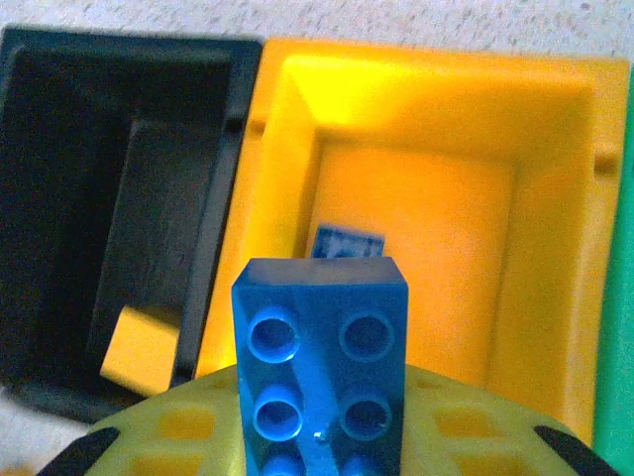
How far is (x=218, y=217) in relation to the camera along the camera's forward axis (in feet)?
0.45

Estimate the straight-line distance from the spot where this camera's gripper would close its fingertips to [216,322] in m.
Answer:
0.05

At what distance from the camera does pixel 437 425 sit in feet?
0.21

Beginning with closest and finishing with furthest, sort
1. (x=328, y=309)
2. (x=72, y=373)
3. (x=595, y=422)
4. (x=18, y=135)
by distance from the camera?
(x=328, y=309) < (x=595, y=422) < (x=18, y=135) < (x=72, y=373)

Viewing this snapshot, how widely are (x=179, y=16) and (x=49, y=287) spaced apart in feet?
0.59

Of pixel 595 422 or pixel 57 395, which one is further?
pixel 57 395

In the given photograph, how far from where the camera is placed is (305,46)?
0.449 ft

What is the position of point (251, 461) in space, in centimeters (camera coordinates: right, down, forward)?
(-1.3, 4.4, 7.6)

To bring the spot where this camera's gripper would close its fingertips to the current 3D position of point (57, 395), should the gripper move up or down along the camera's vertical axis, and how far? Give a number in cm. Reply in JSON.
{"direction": "down", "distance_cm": 3.9}

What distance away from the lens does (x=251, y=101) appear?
0.14 metres

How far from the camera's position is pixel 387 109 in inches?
6.29

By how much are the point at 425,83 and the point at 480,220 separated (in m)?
0.08

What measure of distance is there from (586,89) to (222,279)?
0.13m

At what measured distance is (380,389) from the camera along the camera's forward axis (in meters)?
0.07

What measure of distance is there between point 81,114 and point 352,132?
0.14 metres

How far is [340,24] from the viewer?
0.22 m

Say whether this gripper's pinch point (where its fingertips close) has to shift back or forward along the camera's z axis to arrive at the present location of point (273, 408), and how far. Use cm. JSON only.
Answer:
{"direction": "back", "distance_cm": 1.8}

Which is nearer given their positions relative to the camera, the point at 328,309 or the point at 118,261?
the point at 328,309

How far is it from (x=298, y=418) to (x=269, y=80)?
0.11 m

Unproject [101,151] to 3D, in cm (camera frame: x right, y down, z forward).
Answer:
(-12.2, -5.1, 21.6)

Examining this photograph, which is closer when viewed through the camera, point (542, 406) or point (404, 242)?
point (542, 406)

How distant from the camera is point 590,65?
0.12 metres

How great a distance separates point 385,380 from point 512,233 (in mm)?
135

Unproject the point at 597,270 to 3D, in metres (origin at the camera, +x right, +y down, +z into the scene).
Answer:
(0.082, 0.008, 0.113)

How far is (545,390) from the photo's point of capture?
0.12 metres

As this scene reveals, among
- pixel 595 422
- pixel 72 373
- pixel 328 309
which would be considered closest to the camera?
pixel 328 309

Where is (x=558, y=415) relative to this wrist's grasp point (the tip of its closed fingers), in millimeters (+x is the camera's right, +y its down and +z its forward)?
(68, 15, 18)
